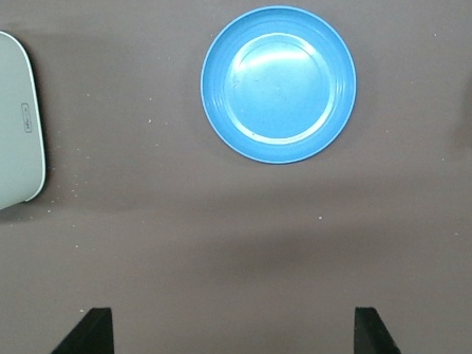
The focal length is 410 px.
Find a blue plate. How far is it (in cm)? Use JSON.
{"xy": [277, 74], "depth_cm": 53.8}
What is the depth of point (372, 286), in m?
0.589
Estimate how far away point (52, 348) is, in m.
0.620
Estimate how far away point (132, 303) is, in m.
0.605
